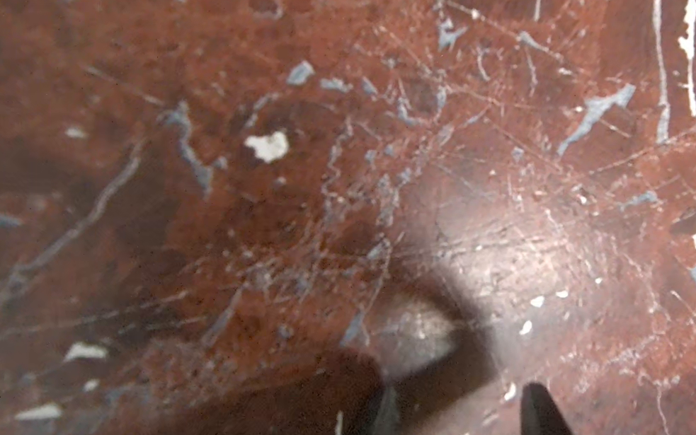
Guess how far the point at x=207, y=82 is from the lens. 3.2 inches
What distance separates the point at x=430, y=387 from the point at x=299, y=354? 1.1 inches
From where this photo was taken, how far away is the point at x=59, y=213? 3.4 inches
